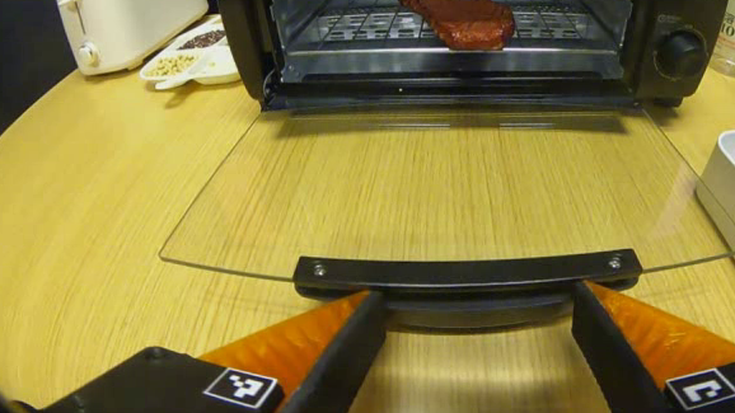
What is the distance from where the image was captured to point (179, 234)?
238 mm

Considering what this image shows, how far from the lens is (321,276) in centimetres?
16.5

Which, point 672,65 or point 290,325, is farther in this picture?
point 672,65

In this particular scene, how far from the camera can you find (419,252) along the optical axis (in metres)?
0.204

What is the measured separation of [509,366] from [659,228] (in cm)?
11.8

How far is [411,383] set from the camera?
15.7cm

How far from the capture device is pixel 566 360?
14.8 cm

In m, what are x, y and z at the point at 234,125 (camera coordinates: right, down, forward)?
(-0.114, -0.070, 0.324)

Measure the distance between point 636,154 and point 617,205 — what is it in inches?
2.29

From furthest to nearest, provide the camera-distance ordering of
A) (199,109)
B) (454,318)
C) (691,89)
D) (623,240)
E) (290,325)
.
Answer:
(199,109), (691,89), (623,240), (454,318), (290,325)

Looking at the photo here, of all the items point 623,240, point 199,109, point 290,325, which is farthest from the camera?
point 199,109

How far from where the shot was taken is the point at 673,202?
7.39 inches

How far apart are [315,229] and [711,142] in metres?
0.278

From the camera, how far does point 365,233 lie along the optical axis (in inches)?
8.68

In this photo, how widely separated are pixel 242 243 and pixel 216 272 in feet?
0.084

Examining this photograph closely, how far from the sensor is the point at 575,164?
0.752 feet

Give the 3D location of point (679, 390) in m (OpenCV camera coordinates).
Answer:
(0.060, 0.052, 0.061)

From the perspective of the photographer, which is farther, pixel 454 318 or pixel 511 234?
pixel 511 234

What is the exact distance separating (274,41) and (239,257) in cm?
17.1

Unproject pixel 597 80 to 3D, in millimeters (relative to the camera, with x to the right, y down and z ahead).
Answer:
(155, -95, 232)

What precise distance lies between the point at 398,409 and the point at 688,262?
0.520 ft

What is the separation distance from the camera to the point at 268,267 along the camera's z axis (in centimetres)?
21.2

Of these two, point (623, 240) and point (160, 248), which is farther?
point (160, 248)
